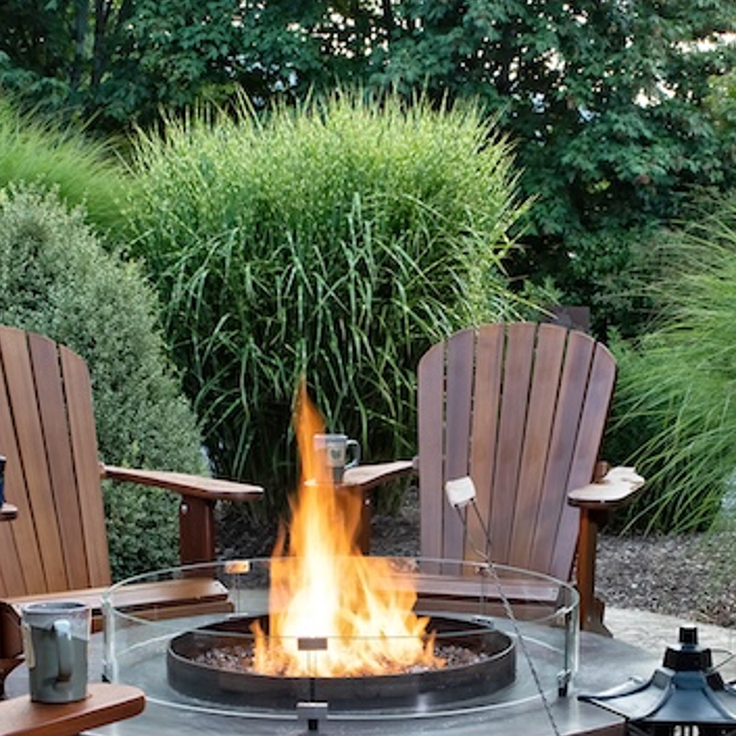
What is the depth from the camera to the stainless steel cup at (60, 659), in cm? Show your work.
Edges: (56, 602), (56, 704)
True span across the view ~ 12.4 cm
Span in the image = 704 - 602 = 102 px
Focal length ~ 1460 px
Distance = focal length * true span / span in the image = 1460 * 12.4 / 102 = 177.5 cm
